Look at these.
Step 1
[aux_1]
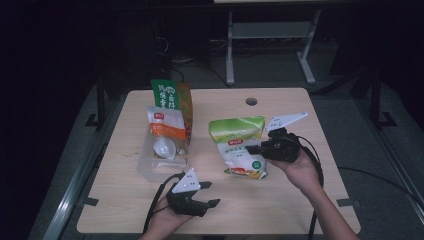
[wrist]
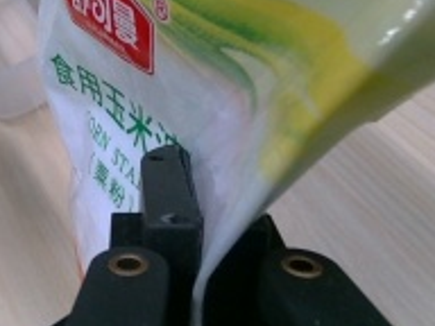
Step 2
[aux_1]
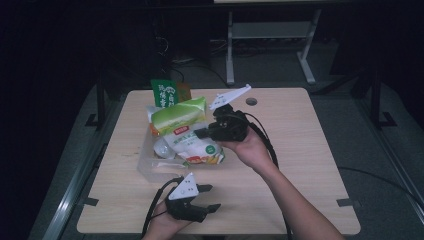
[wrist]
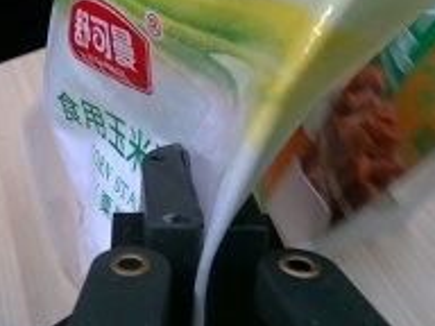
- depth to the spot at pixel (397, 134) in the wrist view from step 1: 306 mm
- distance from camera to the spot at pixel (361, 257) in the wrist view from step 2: 343 mm
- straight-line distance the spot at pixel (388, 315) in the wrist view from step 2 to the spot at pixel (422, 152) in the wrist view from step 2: 119 mm
